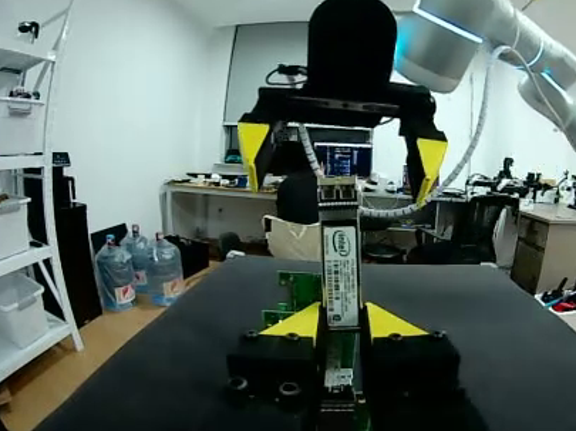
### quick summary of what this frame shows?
Black and yellow grippers are at a silver Intel-labelled module above a black table, with green circuitry behind it and a cluttered lab in the background.

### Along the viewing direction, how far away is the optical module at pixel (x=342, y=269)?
Approximately 0.11 m

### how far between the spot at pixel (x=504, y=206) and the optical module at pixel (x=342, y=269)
Approximately 2.17 m

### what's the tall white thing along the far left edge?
A shelving rack

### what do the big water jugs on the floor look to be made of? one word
Plastic

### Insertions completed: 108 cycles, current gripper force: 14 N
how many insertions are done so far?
108 insertion cycles have been completed.

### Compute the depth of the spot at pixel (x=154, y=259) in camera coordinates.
Approximately 1.85 m

